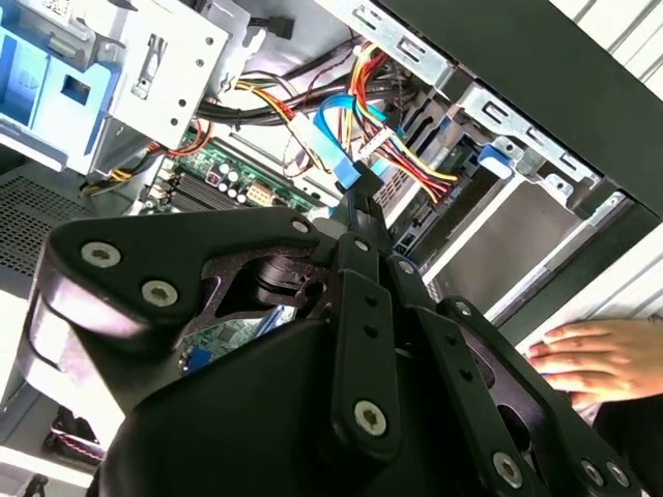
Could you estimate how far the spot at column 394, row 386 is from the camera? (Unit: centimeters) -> Somewhere near 7.3 cm.
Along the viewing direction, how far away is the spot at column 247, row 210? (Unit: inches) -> 4.2 in or so.
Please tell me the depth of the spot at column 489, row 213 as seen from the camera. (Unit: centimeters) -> The depth is 21.9 cm.
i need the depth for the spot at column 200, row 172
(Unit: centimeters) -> It's about 35.4 cm away.
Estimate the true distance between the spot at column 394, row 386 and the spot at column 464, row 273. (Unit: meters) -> Roughly 0.263 m in a straight line.
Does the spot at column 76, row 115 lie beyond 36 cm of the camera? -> no
